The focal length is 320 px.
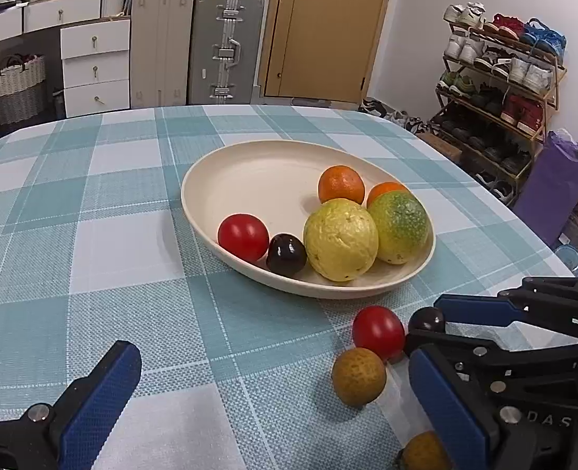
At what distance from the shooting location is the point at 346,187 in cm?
24.7

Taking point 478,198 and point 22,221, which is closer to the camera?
point 22,221

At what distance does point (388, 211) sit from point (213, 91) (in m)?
1.55

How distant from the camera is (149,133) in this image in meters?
0.35

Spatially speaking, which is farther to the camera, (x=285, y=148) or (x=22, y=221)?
(x=285, y=148)

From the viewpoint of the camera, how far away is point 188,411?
5.01 inches

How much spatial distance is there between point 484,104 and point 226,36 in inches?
52.52

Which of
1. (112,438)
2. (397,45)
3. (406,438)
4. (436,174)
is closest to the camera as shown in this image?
(112,438)

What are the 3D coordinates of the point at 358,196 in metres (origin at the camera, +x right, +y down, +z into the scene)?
(0.056, -0.031, 0.253)

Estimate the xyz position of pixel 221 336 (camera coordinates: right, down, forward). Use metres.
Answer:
(-0.036, 0.054, 0.164)

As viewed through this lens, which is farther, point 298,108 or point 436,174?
point 298,108

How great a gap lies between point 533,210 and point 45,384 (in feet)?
5.54

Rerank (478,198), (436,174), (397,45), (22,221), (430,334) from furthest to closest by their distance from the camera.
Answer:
(397,45) > (436,174) > (478,198) > (22,221) > (430,334)

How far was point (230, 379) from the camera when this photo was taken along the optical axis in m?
0.14

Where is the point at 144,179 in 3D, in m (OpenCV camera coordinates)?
(-0.131, -0.052, 0.271)

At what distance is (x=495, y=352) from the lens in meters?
0.12

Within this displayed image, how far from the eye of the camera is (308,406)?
0.462ft

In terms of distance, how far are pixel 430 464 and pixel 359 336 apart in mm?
76

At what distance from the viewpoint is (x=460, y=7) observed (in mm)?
1232

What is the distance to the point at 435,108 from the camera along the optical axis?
1892 millimetres

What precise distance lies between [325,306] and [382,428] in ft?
0.27

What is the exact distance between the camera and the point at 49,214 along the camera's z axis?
0.693ft

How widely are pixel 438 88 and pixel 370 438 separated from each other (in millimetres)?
1852
